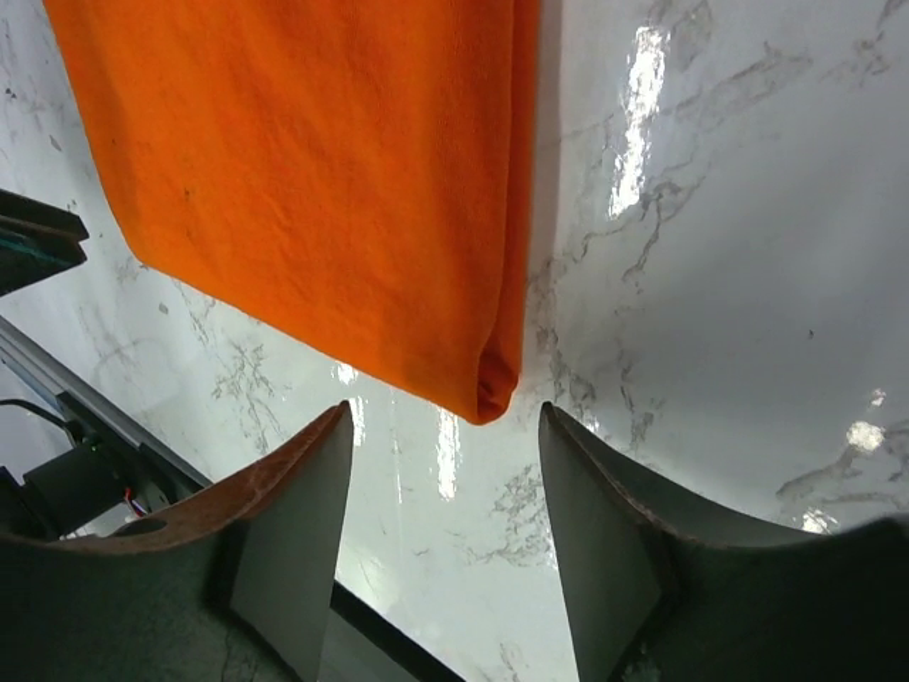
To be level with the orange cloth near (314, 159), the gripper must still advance 5.9 cm.
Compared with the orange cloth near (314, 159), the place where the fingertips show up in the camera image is lower.
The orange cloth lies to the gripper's left.
